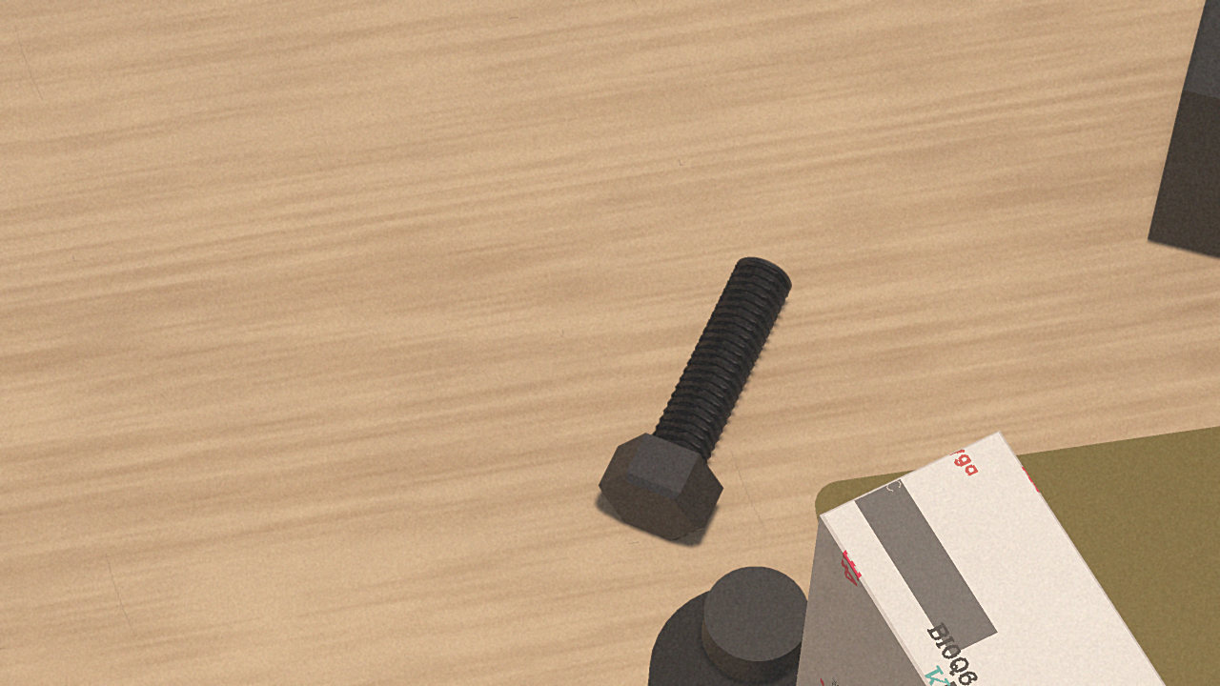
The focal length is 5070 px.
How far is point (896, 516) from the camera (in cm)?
128.3
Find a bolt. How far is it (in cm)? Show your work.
Location: (698, 410)
Edge pixels: (640, 529), (769, 261)
Size in pixels = sqrt((769 - 640)^2 + (529 - 261)^2) = 297 px
True size ≈ 9.7 cm
Depth = focal length * true size / size in pixels = 5070 * 9.7 / 297 = 165.6 cm
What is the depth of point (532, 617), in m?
1.568
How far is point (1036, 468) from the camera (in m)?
1.598
